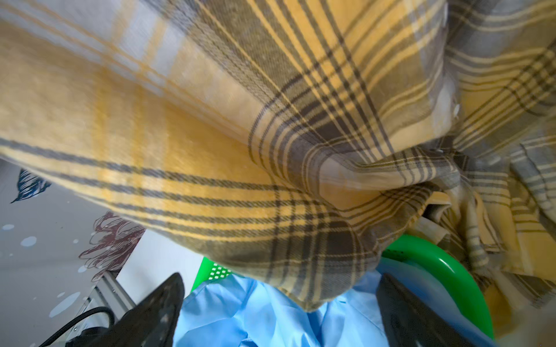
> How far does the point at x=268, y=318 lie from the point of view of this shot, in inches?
11.1 in.
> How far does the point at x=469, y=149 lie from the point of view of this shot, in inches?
10.2 in.
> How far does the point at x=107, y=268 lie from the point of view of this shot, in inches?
24.5 in.
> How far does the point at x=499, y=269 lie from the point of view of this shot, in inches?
9.4 in.
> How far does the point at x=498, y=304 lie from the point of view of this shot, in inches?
9.4 in.
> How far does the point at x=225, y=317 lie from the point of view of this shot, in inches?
12.3 in.
